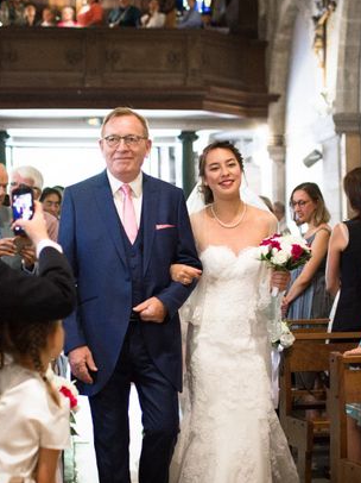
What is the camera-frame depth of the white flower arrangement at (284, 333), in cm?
498.4
